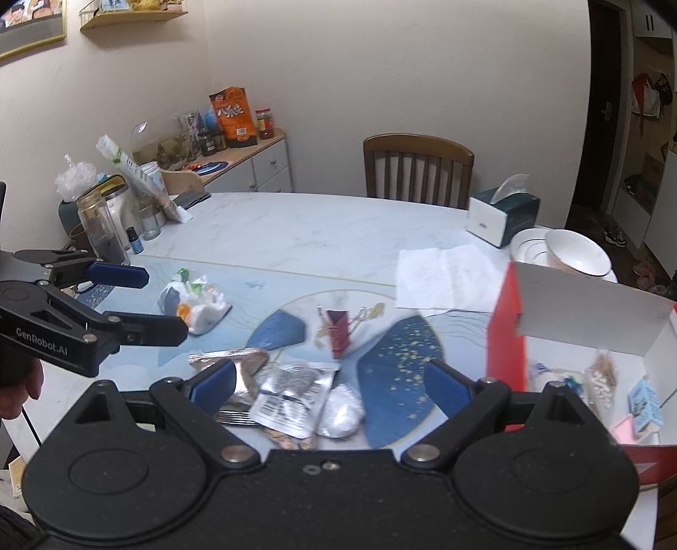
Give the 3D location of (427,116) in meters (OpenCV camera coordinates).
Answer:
(0.374, -0.677, 1.066)

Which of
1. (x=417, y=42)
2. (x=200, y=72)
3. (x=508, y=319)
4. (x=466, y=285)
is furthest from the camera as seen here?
(x=200, y=72)

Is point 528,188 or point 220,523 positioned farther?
point 528,188

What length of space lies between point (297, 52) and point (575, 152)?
121.6cm

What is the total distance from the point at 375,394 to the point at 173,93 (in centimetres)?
130.9

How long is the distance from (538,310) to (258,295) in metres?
0.39

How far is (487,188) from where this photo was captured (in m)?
1.17

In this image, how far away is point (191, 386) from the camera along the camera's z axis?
3.68 inches

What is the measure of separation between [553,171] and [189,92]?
1570 mm

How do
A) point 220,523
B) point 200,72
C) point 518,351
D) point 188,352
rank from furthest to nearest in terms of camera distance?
point 200,72, point 188,352, point 518,351, point 220,523

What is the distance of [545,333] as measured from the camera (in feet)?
1.12

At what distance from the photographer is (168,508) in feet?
0.12

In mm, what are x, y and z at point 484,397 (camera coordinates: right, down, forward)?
(44, 31, 79)

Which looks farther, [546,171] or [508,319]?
[546,171]

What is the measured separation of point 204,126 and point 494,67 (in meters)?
1.21

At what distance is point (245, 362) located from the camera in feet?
1.09

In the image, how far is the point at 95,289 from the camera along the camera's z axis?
519 millimetres

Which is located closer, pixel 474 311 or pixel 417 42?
pixel 474 311

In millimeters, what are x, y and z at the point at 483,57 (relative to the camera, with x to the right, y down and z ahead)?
(562, -861, 834)

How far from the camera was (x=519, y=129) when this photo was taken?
0.96 metres

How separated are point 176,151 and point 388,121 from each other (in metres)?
0.83

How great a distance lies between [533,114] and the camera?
0.90 meters

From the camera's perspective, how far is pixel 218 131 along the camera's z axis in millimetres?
1147
